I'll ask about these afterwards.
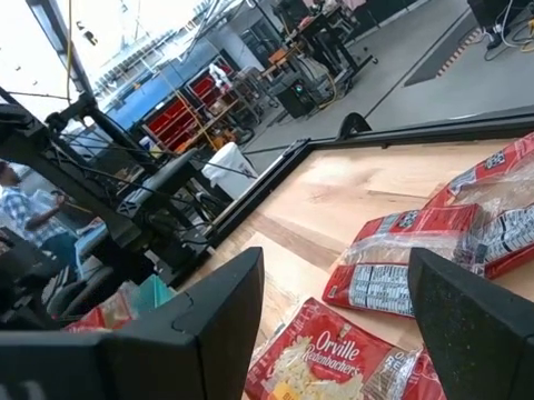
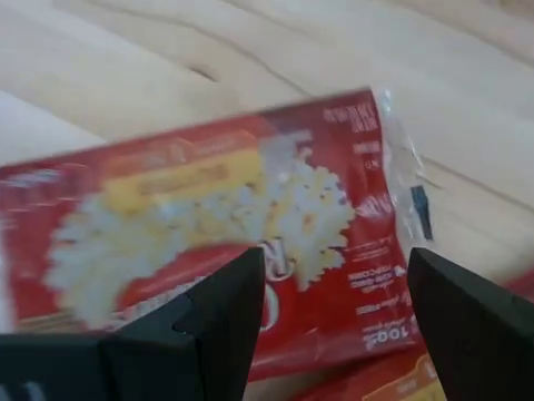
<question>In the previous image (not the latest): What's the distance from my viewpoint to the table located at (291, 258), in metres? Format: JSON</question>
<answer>{"result_m": 0.49}</answer>
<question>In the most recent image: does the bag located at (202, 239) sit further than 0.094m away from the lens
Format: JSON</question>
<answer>{"result": true}</answer>
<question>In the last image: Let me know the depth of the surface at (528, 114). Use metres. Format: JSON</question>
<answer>{"result_m": 0.15}</answer>
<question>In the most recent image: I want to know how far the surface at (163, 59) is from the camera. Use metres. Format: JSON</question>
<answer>{"result_m": 0.17}</answer>
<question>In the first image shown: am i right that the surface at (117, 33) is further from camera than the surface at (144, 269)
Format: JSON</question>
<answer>{"result": true}</answer>
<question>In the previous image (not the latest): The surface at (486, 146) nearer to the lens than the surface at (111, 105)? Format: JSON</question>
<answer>{"result": true}</answer>
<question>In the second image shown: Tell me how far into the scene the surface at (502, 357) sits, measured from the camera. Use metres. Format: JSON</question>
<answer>{"result_m": 0.06}</answer>
